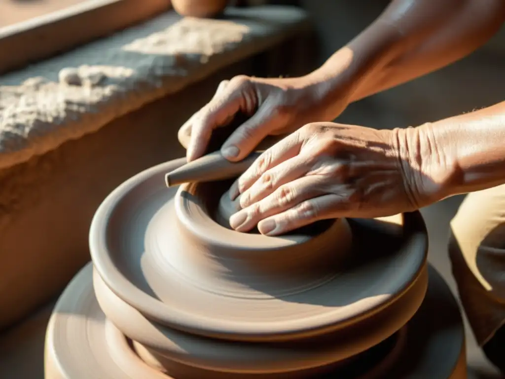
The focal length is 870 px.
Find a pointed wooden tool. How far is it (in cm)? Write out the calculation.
Location: (209, 169)
Edge pixels: (164, 177), (259, 154)
Apparent size = sqrt((259 - 164)^2 + (177 - 154)^2) = 98 px
Physical size: about 8.5 cm
Distance = focal length * physical size / apparent size = 870 * 8.5 / 98 = 75.5 cm
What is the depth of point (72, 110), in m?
0.977
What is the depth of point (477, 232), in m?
0.883
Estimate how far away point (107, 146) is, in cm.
107.5
